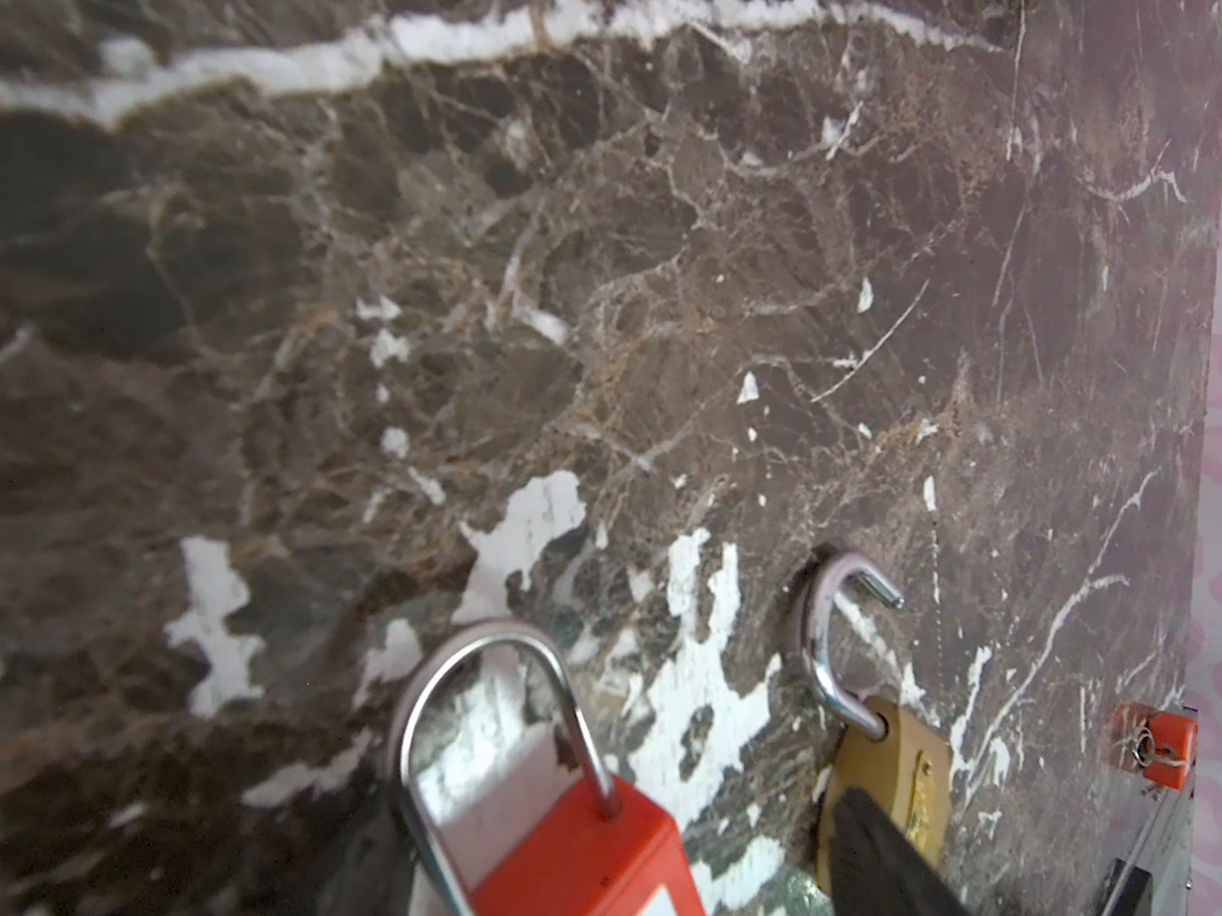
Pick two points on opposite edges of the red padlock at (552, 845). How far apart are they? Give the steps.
Real size ≈ 3.9 cm
Edges: (435, 888), (660, 807)
Apparent size = √((660 - 435)² + (888 - 807)²) = 239 px
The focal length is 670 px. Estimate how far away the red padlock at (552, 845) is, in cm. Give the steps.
Depth = focal length × real size / apparent size = 670 × 3.9 / 239 = 10.9 cm
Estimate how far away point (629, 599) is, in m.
0.13
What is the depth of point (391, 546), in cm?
9.5
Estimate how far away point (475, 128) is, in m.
0.10
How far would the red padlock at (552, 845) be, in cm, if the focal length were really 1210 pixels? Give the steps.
Depth = focal length × real size / apparent size = 1210 × 3.9 / 239 = 19.7 cm
